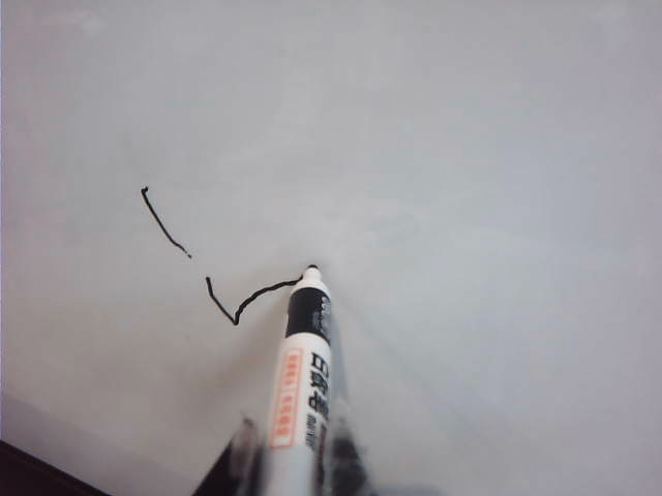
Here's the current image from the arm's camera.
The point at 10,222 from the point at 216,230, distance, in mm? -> Best guess: 141 millimeters.
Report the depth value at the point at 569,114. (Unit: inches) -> Roughly 5 inches from the viewpoint.
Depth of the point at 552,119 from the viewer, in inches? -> About 5 inches.
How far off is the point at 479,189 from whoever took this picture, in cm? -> I'd say 15 centimeters.
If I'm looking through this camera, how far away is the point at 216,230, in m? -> 0.20 meters from the camera.
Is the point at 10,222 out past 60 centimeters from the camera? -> No
